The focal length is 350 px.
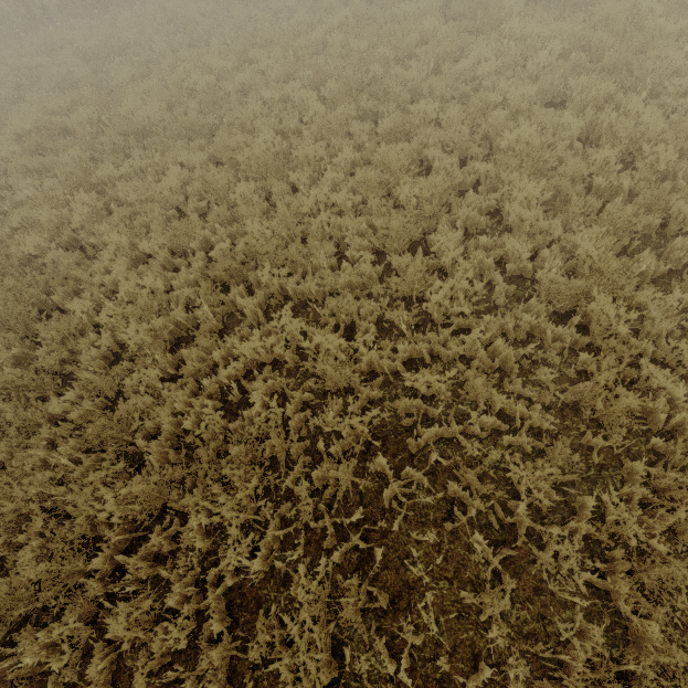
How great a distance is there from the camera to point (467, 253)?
5238mm

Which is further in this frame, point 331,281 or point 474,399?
point 331,281

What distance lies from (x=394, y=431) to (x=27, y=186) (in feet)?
33.1

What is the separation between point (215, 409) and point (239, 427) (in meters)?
0.58

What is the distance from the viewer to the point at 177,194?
712 centimetres

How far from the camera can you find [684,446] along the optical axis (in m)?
3.42

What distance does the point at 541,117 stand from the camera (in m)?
6.21

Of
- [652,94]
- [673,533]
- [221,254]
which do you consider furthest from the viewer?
[652,94]

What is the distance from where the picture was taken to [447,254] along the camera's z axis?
504cm

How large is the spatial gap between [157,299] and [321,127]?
16.7 feet

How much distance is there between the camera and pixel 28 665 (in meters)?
3.57

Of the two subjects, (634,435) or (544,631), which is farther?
(634,435)

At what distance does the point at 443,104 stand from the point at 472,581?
8.49 metres

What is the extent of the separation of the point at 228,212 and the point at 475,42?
708 centimetres

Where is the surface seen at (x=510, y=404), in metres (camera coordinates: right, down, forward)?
(1.88, 0.68, 3.98)

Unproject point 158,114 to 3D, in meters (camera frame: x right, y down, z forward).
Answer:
(-4.62, -5.72, 8.76)

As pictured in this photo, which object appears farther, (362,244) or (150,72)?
(150,72)

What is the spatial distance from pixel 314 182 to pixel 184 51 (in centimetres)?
814

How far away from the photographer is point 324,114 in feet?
24.6

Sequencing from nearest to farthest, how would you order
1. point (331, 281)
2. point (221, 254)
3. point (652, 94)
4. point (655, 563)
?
point (655, 563), point (331, 281), point (221, 254), point (652, 94)

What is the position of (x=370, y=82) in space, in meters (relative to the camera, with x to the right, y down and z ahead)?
(0.63, -6.26, 8.41)

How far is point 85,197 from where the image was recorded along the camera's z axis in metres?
7.21

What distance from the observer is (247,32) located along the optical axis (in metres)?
11.2
